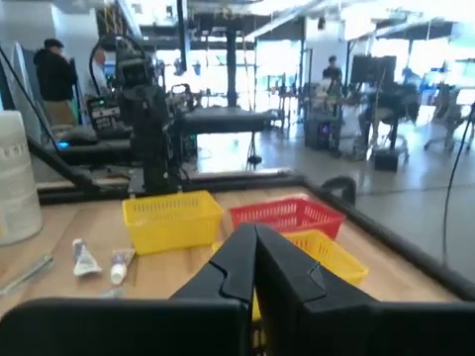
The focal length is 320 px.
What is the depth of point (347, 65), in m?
4.700
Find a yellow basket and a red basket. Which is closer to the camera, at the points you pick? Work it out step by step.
Yellow basket: at (174, 221), depth ≈ 49.0 cm
Red basket: at (295, 214), depth ≈ 56.7 cm
Compare the depths: 49.0 < 56.7
Answer: yellow basket
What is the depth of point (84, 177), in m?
0.723
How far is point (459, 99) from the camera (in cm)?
443.0
